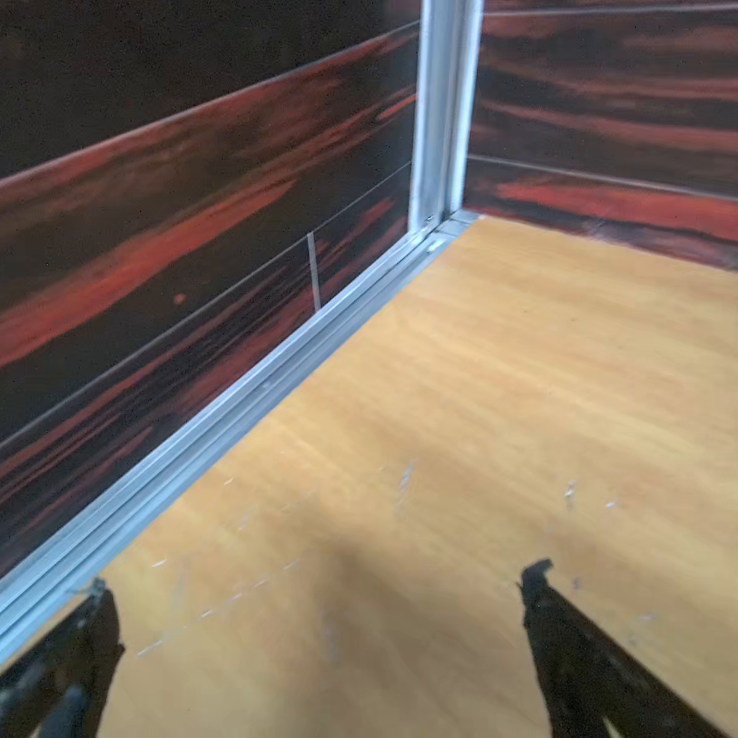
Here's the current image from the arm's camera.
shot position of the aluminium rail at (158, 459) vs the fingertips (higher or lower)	higher
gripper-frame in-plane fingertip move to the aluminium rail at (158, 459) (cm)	11 left / 9 down
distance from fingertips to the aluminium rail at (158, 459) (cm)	22
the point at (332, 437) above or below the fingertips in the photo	above
